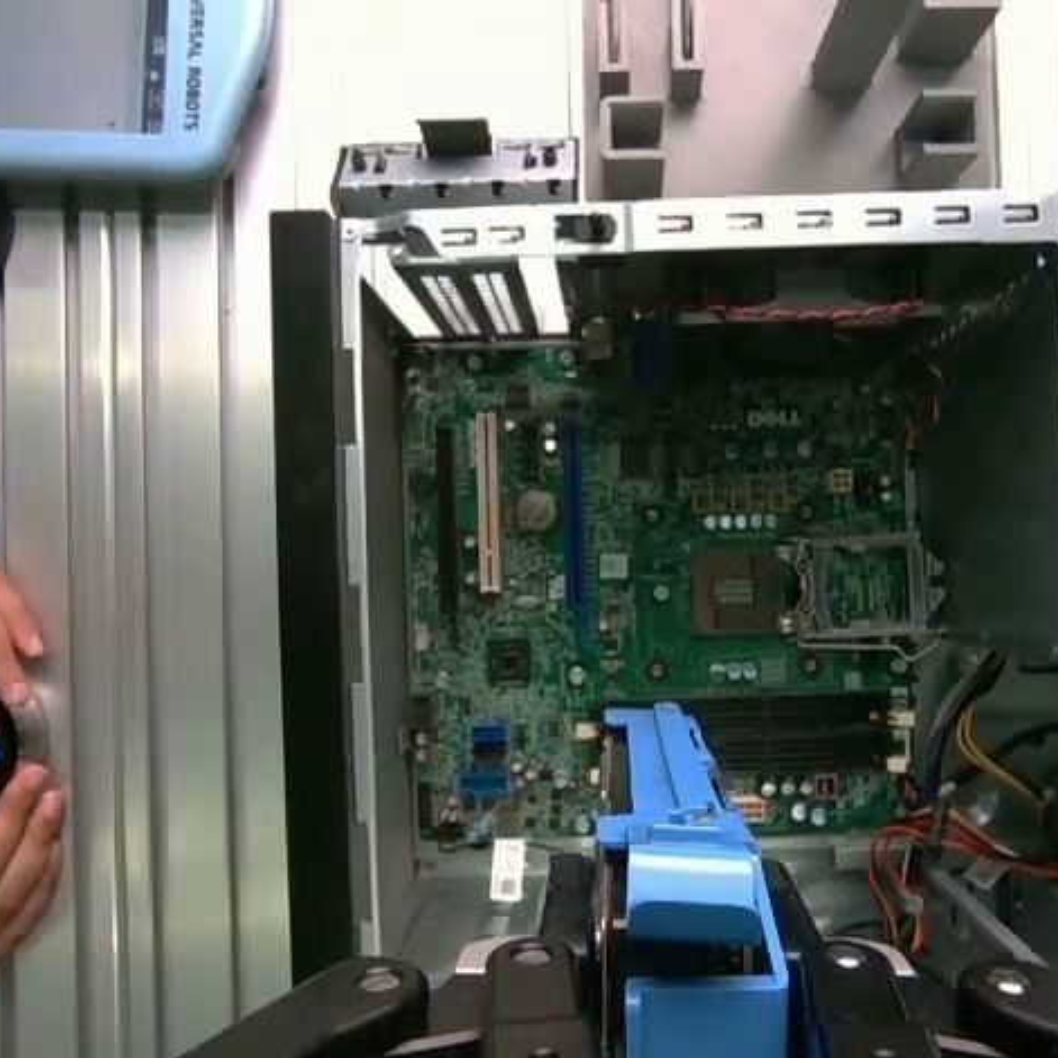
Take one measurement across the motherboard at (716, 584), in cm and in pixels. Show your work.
True size ~ 24.4 cm
Edge pixels: (412, 592), (924, 580)
Size in the image = sqrt((924 - 412)**2 + (592 - 580)**2) = 512 px
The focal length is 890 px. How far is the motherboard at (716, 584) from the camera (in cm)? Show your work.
Depth = focal length * true size / size in the image = 890 * 24.4 / 512 = 42.4 cm
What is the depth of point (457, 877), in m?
0.435
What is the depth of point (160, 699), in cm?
45.0
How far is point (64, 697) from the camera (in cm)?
45.0
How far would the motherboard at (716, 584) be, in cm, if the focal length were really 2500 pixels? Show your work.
Depth = focal length * true size / size in the image = 2500 * 24.4 / 512 = 119.1 cm
